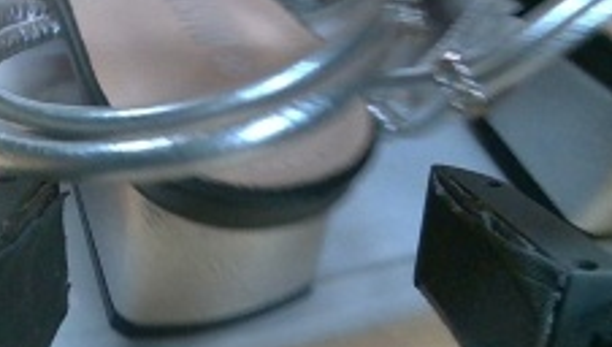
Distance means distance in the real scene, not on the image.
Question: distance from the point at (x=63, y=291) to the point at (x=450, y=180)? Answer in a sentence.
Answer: The Euclidean distance from the point at (x=63, y=291) to the point at (x=450, y=180) measures 6.6 centimeters.

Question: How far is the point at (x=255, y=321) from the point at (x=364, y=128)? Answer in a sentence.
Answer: A straight line from the point at (x=255, y=321) to the point at (x=364, y=128) would be 5.9 centimeters long.

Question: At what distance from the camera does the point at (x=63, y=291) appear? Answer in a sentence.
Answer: Measured from the camera, the point at (x=63, y=291) is 8.9 centimeters away.

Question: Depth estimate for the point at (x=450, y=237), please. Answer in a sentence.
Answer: The depth of the point at (x=450, y=237) is 9.5 centimeters.

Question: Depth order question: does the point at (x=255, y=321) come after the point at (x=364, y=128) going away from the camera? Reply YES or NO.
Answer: YES

